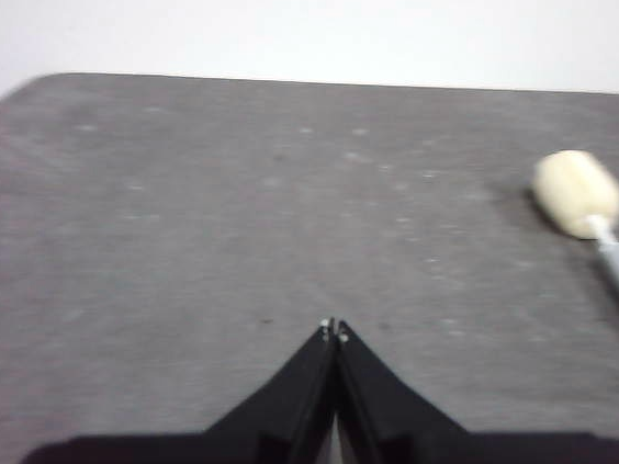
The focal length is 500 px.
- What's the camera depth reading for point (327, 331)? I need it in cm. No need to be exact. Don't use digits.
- Twelve centimetres
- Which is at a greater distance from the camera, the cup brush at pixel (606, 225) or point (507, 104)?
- Point (507, 104)
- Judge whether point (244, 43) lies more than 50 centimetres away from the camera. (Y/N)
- Y
